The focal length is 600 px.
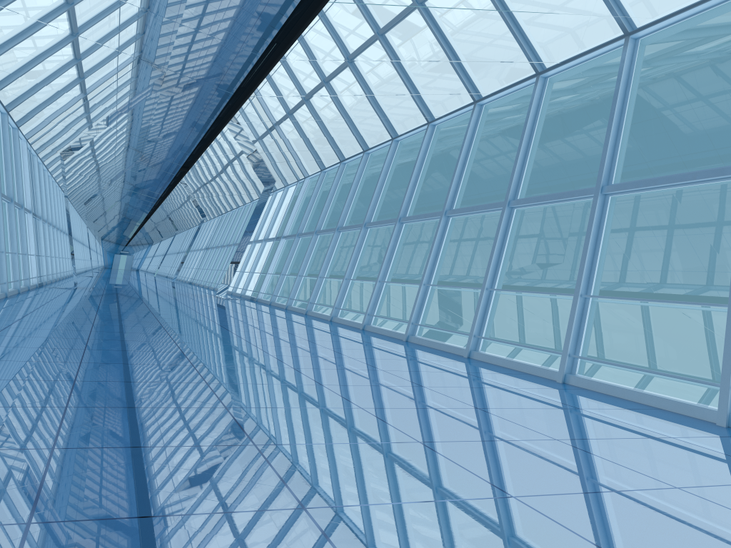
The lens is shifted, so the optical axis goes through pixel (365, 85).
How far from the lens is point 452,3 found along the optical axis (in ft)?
21.4

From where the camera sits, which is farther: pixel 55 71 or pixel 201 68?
pixel 55 71

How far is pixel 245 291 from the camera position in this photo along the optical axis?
21.4 m

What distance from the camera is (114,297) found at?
16615 mm

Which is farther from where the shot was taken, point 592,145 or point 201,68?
point 592,145

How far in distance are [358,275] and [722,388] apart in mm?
27783

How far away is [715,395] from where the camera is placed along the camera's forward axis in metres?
44.7

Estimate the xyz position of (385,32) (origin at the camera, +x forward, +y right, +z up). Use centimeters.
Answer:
(724, 24, 64)

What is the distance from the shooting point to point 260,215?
22376 millimetres

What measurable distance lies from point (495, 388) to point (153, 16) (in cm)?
570

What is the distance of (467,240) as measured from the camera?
37555mm

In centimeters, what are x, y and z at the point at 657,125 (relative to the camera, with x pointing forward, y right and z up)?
(5029, 2433, -335)

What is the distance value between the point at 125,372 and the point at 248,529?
3.55 meters

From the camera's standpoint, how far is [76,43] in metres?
9.24

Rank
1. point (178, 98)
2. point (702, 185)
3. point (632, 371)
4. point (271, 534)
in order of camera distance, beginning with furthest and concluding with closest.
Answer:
point (702, 185) → point (632, 371) → point (178, 98) → point (271, 534)

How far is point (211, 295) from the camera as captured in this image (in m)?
23.2

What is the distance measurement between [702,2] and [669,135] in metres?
48.1

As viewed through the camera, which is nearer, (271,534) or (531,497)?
(271,534)

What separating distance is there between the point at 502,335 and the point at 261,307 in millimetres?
24968

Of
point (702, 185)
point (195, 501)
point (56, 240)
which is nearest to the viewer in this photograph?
point (195, 501)

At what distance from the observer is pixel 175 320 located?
35.7 ft

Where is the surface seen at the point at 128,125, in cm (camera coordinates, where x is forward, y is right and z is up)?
(1369, -536, -91)

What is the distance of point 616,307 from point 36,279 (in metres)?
39.2
